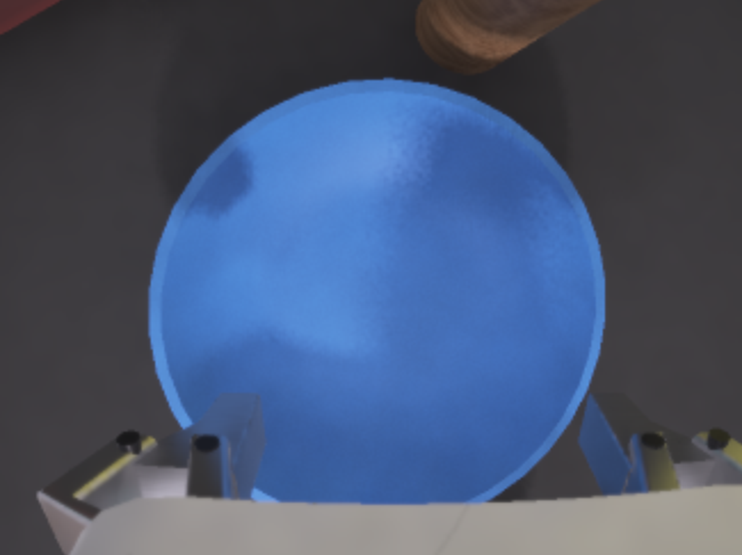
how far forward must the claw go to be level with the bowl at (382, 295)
Approx. 4.8 cm

